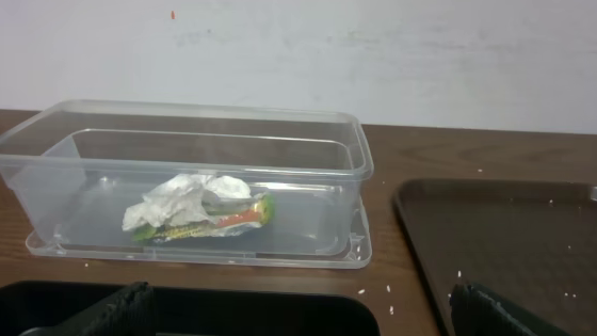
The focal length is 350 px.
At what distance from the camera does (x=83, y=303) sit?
24.7 cm

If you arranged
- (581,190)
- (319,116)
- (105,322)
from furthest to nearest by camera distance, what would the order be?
1. (581,190)
2. (319,116)
3. (105,322)

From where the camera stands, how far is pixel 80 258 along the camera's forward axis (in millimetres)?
320

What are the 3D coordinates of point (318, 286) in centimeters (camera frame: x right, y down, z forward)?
(1.7, 10.4, 30.2)

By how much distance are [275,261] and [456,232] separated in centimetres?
19.8

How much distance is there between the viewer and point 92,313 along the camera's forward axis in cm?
7.4

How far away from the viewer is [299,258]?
32.7 cm

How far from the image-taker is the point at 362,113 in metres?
0.618

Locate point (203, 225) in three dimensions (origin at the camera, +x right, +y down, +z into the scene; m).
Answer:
(-0.086, 0.052, 0.314)

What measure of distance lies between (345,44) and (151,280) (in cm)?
44.4

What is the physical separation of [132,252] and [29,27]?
46.3 centimetres

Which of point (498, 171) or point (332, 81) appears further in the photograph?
point (332, 81)

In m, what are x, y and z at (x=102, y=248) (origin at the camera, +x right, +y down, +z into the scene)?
(-0.186, 0.076, 0.327)

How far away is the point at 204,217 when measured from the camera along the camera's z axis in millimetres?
308

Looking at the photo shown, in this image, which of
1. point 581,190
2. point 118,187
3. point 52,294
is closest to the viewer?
point 52,294

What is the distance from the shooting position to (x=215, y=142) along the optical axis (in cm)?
40.3

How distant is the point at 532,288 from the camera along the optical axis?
30.2cm

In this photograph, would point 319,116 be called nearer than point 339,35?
Yes

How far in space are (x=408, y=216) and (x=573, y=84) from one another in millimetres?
447

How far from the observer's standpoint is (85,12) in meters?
0.542

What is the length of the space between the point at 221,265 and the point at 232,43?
1.243 ft

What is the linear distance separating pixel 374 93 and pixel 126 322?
0.570 metres
